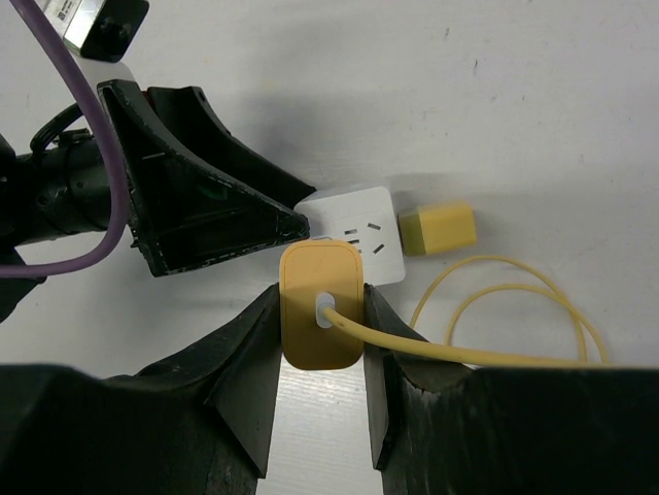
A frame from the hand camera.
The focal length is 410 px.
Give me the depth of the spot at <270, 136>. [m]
0.349
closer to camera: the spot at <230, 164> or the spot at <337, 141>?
spot at <230, 164>
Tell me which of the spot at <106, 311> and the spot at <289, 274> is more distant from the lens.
spot at <106, 311>
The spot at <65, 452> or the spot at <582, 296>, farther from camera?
spot at <582, 296>
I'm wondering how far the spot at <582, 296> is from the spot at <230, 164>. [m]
0.258
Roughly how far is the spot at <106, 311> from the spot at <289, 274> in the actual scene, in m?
0.325
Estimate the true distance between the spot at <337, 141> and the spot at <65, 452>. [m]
0.311
